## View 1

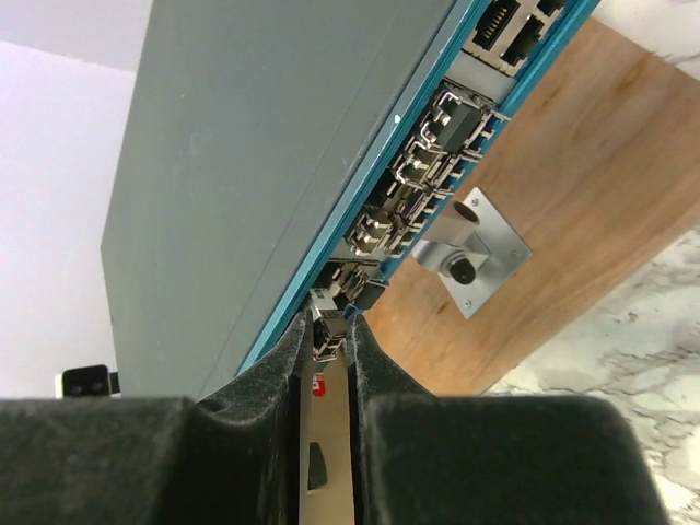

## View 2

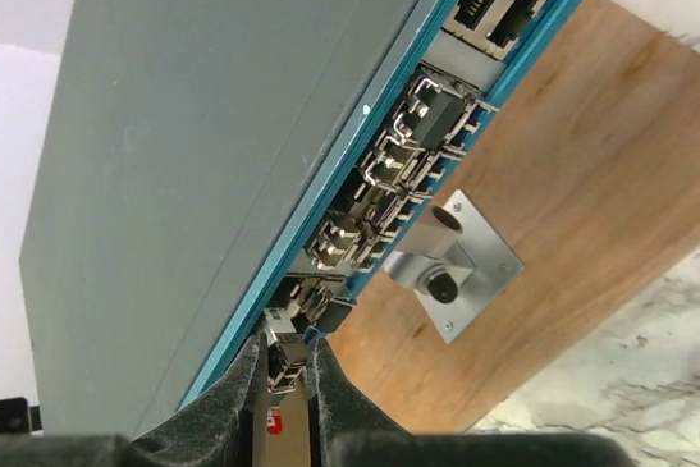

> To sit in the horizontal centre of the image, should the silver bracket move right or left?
Left.
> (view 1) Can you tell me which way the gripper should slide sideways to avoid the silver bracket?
Left.
